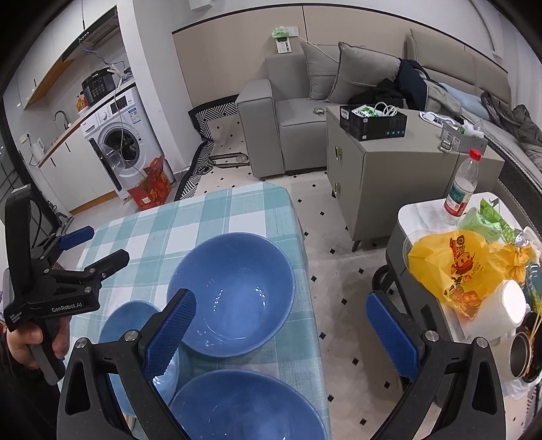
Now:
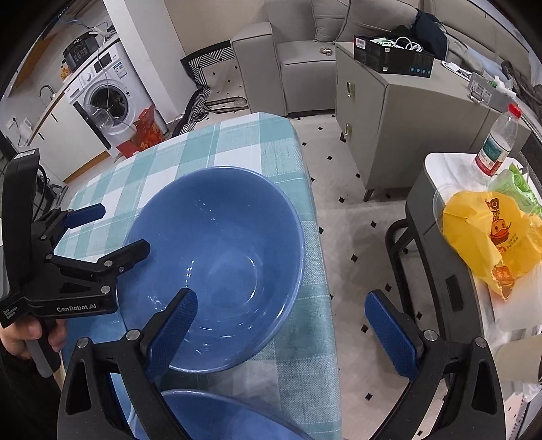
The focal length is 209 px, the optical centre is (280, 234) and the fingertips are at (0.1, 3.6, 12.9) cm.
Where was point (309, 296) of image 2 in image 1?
[298, 319]
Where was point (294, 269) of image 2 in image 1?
[287, 301]
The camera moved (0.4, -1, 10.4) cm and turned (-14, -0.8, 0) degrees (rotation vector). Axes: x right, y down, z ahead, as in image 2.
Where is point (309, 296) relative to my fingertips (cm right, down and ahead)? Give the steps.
In image 1: (298, 319)
Lens distortion: too large to triangulate
Depth ≈ 19.8 cm
Right of the camera ≈ 2.9 cm
Down from the camera ≈ 6.2 cm
Offset = (right, down, depth) − fingertips = (2.9, 6.2, 19.8) − (0.1, 3.6, 12.9) = (2.8, 2.6, 6.9) cm
Is that point where the fingertips would close? no
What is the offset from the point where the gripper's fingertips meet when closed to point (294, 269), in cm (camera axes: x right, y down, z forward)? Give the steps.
In image 1: (287, 301)
Lens distortion: too large to triangulate
Depth ≈ 13.3 cm
Right of the camera = (x − centre x) × depth / focal length = (294 − 280) × 13.3 / 209 = 0.9 cm
Down from the camera = (y − centre y) × depth / focal length = (269 − 234) × 13.3 / 209 = 2.2 cm
Offset = (right, down, depth) − fingertips = (0.9, 2.2, 13.3) − (0.1, 3.6, 12.9) = (0.8, -1.4, 0.4) cm
Is that point where the fingertips would close? maybe
